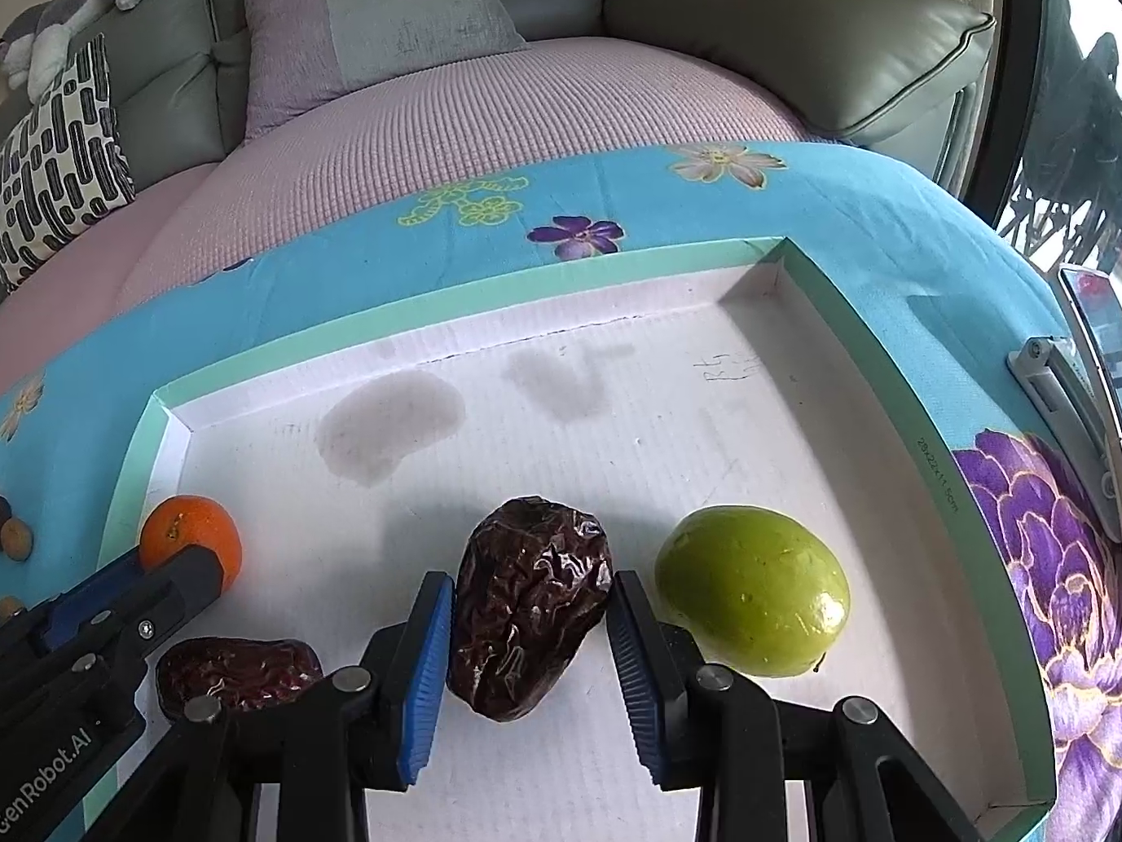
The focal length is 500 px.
1. If the green oval fruit at (752, 582) were nudged slightly to the left from the camera's view, would the green oval fruit at (752, 582) and the wrinkled dark-brown dried fruit at (534, 579) end up further apart or closer together?
closer together
2. In a swap of the green oval fruit at (752, 582) and the wrinkled dark-brown dried fruit at (534, 579), is the green oval fruit at (752, 582)'s trip across the image toward the left or right?
left
3. Which direction, left or right, would you tug the tray at (354, 446) to get it farther from the middle of the image?
left
